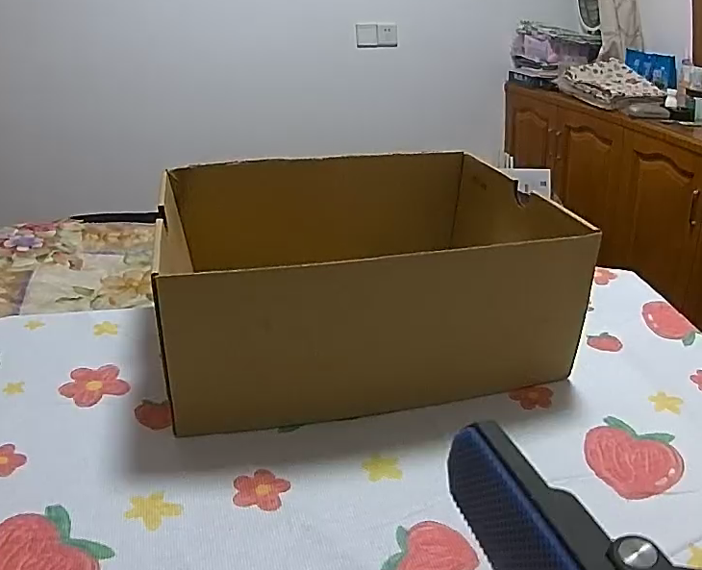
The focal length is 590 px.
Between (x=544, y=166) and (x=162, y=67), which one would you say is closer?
(x=162, y=67)

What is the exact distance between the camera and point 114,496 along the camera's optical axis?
0.321 m

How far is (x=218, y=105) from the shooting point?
2.123 m

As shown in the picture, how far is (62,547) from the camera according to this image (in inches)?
10.96

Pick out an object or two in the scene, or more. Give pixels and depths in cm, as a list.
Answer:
- cardboard box (364, 320): 36.6 cm

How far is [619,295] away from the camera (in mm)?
580

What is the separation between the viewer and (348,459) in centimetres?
36.9

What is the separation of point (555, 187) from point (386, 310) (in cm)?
204.3

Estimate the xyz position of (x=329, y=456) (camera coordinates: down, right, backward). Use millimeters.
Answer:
(110, -11, -371)

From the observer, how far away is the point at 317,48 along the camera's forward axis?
213.9 centimetres

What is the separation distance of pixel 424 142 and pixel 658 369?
2083 millimetres

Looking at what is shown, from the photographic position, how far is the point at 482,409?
0.418 metres

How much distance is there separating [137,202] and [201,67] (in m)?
0.589

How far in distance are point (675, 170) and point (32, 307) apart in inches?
67.48

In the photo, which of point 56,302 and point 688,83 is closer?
point 56,302

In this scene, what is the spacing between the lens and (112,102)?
6.540 ft

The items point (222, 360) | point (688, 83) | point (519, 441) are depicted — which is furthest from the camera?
point (688, 83)

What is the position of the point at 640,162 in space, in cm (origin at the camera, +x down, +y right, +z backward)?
(-36.1, 94.3, -169.5)
